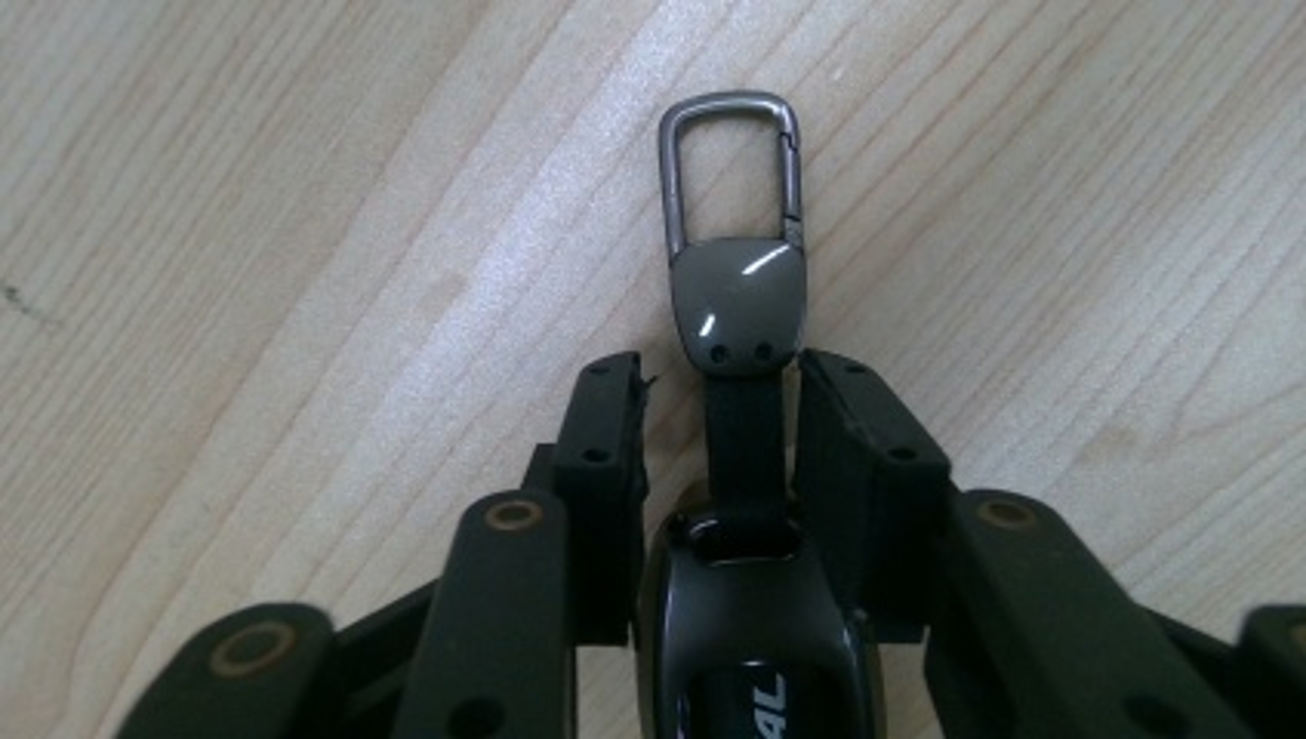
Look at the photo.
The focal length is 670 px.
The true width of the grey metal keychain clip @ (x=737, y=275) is 2.0 cm.
